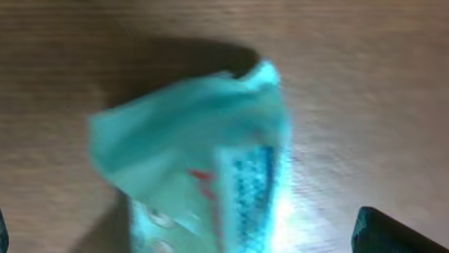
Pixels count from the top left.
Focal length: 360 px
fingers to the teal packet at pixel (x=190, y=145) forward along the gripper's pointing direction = 6 millimeters
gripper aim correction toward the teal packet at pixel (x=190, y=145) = 3 millimeters to the right / 21 millimeters up
